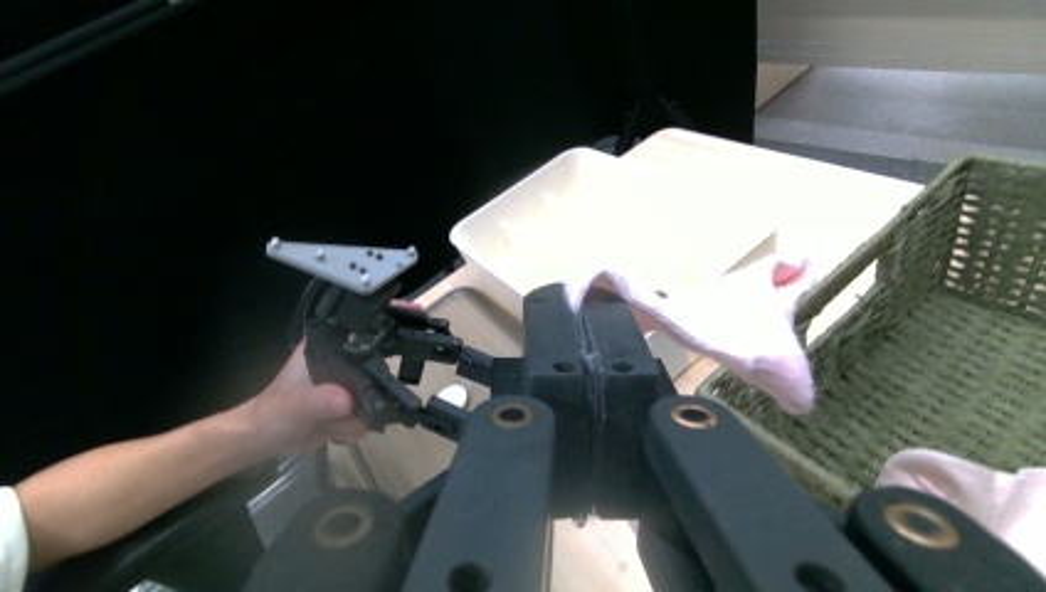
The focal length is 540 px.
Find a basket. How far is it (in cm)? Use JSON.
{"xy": [975, 307], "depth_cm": 39.0}
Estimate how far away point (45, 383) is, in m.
1.195
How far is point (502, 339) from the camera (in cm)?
55.1
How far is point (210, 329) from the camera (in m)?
1.332
